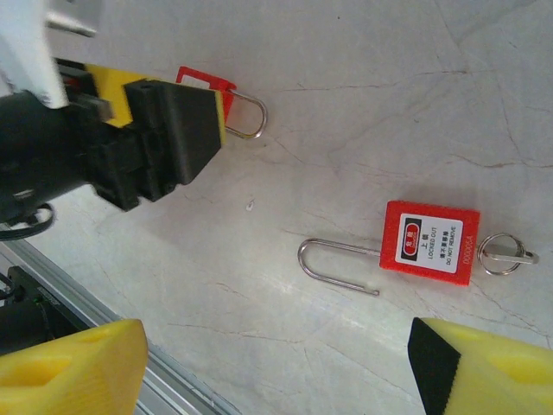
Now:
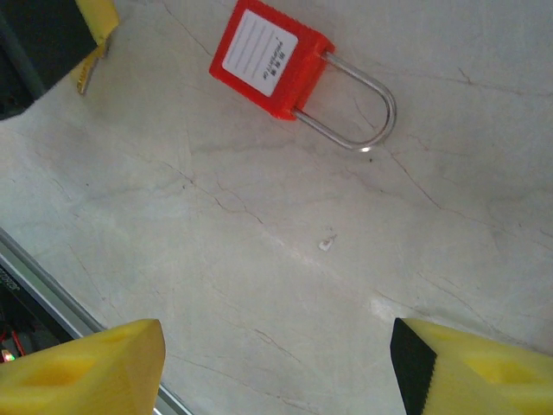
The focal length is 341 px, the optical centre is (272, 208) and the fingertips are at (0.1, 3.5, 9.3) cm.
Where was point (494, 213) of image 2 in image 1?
[332, 159]
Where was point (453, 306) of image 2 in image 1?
[325, 226]
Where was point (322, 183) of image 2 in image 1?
[242, 167]
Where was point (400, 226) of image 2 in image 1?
[287, 181]
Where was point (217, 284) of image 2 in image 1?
[191, 256]
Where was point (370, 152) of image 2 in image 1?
[262, 140]
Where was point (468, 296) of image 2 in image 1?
[332, 216]
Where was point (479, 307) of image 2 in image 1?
[339, 221]
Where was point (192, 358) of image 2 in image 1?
[180, 321]
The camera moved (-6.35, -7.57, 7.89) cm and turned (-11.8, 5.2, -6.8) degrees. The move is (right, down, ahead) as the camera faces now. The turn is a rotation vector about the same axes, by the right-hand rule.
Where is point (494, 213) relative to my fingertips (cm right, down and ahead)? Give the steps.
Same point in image 1: (332, 159)
Lens distortion: small
Without the rotation = (332, 159) rotated by (11.8, -5.2, 6.8) degrees = (313, 91)
Parallax in x = 313 - 494 = -181 px
Pixels from centre = 313 - 272 = 41 px
Depth = (focal length * move right - pixels from centre * move ahead) / parallax = (341 * (-6.35) - 41 * 7.89) / (-181) = (-2165.35 - 323.49) / (-181) = -2488.84 / (-181) = 13.8 cm
Right of the camera = (x - centre x) * depth / focal length = (494 - 272) * 13.8 / 341 = 9.0 cm
Down from the camera = (y - centre y) * depth / focal length = (213 - 208) * 13.8 / 341 = 0.2 cm
From the fingertips = (right, down, depth) - fingertips = (9.0, 0.2, 13.8) - (0.1, 3.5, 9.3) = (8.9, -3.3, 4.5) cm
Between the fingers? no
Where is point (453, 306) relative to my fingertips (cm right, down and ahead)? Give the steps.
Same point in image 1: (325, 226)
Lens distortion: small
Without the rotation = (325, 226) rotated by (11.8, -5.2, 6.8) degrees = (296, 160)
Parallax in x = 296 - 453 = -157 px
Pixels from centre = 296 - 272 = 24 px
Depth = (focal length * move right - pixels from centre * move ahead) / parallax = (341 * (-6.35) - 24 * 7.89) / (-157) = (-2165.35 - 189.36) / (-157) = -2354.71 / (-157) = 15.0 cm
Right of the camera = (x - centre x) * depth / focal length = (453 - 272) * 15.0 / 341 = 8.0 cm
Down from the camera = (y - centre y) * depth / focal length = (306 - 208) * 15.0 / 341 = 4.3 cm
From the fingertips = (right, down, depth) - fingertips = (8.0, 4.3, 15.0) - (0.1, 3.5, 9.3) = (7.9, 0.8, 5.7) cm
Between the fingers? no
